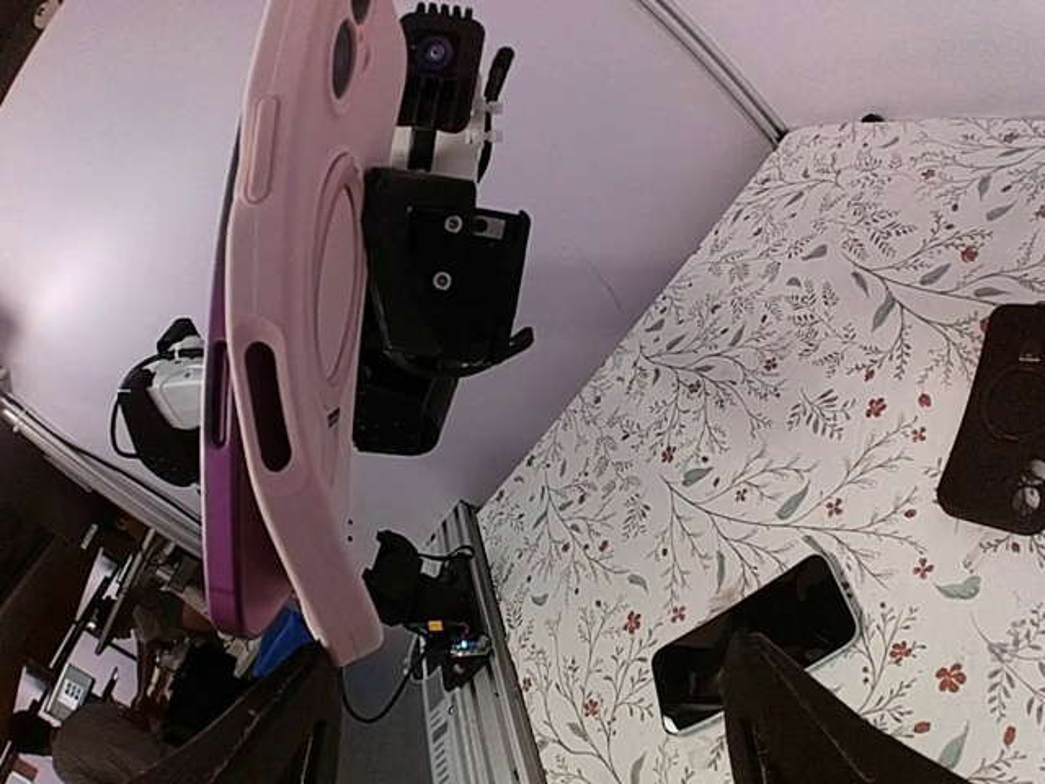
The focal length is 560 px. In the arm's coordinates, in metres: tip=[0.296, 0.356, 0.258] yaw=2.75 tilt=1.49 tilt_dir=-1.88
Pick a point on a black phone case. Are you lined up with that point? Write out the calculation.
Black phone case: pixel (991, 485)
Spot straight below the gripper: (909, 777)
Error right in the picture: about 0.116 m
Error up in the picture: about 0.112 m
Picture right, in the arm's axes = (cos(yaw), sin(yaw)) = (cos(2.75), sin(2.75)) = (-0.924, 0.382)
Picture up, in the arm's axes = (-sin(yaw), cos(yaw)) = (-0.382, -0.924)
Move = error right * picture right + error up * picture up = 0.116 * (-0.924, 0.382) + 0.112 * (-0.382, -0.924) = (-0.150, -0.059) m
New position = tip + move = (0.296, 0.356) + (-0.150, -0.059) = (0.146, 0.297) m
Length of the move = sqrt((-0.150)^2 + (-0.059)^2) = 0.161 m
Lined up (within 0.02 m)? 0.161 >= 0.02, so no
